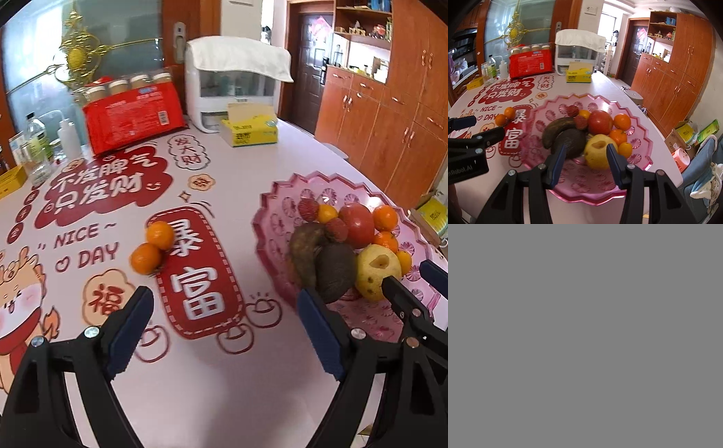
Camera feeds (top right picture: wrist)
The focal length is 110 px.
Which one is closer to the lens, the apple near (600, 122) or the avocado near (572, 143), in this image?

The nearer one is the avocado.

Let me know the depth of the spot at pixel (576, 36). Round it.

Estimated at 45 cm.

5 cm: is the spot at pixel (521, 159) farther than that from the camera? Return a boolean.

True

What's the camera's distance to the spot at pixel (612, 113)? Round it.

It's about 30 cm away.

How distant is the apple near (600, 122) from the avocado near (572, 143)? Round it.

About 8 cm apart.

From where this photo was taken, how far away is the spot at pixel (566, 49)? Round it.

50 cm from the camera.

